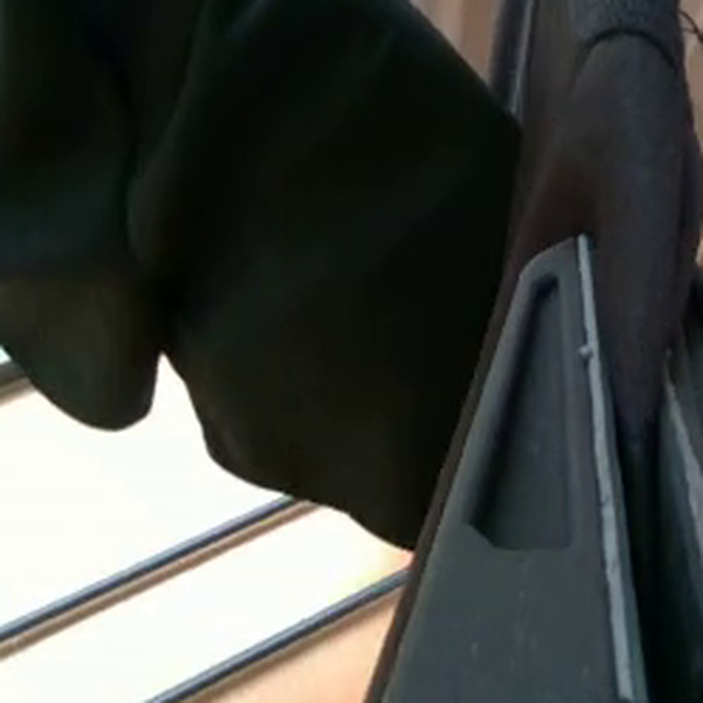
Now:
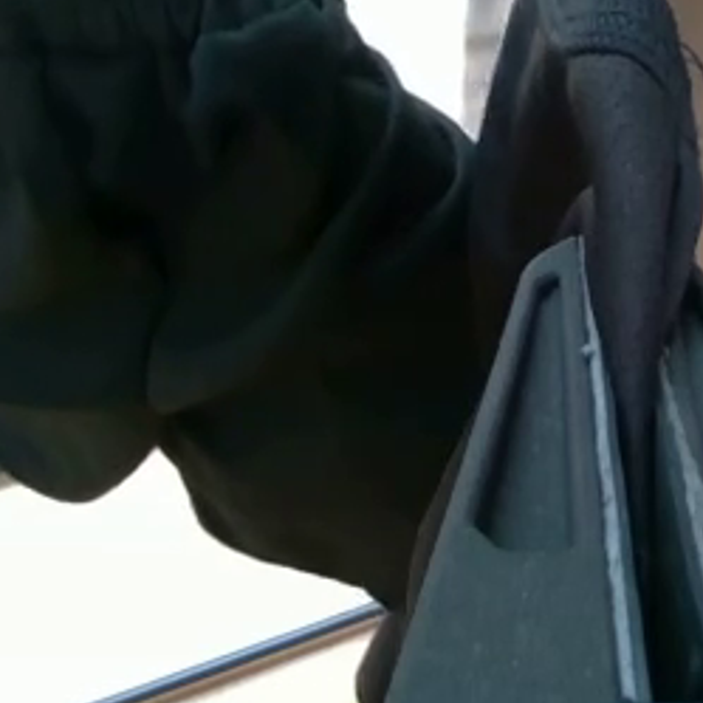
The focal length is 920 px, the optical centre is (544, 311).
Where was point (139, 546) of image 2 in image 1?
[75, 466]
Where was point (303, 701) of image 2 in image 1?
[250, 585]
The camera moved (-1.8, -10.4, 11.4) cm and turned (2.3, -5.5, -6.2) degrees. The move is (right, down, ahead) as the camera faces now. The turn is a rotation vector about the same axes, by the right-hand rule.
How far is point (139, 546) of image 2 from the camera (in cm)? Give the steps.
In image 1: (75, 466)
Lens distortion: small
Without the rotation = (75, 466) rotated by (-2.3, 5.5, 6.2) degrees = (164, 451)
Disparity in y = 451 - 546 = -95 px
Pixels from centre = 451 - 311 = 140 px
Depth = (focal length × move down - pixels from centre × move ahead) / disparity = (920 × (-10.4) - 140 × 11.4) / (-95) = (-9568 - 1596) / (-95) = -11164 / (-95) = 117.5 cm
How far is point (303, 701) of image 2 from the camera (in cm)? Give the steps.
In image 1: (250, 585)
Lens distortion: small
Without the rotation = (250, 585) rotated by (-2.3, 5.5, 6.2) degrees = (313, 589)
Disparity in y = 589 - 701 = -112 px
Pixels from centre = 589 - 311 = 278 px
Depth = (focal length × move down - pixels from centre × move ahead) / disparity = (920 × (-10.4) - 278 × 11.4) / (-112) = (-9568 - 3169.2) / (-112) = -12737.2 / (-112) = 113.7 cm
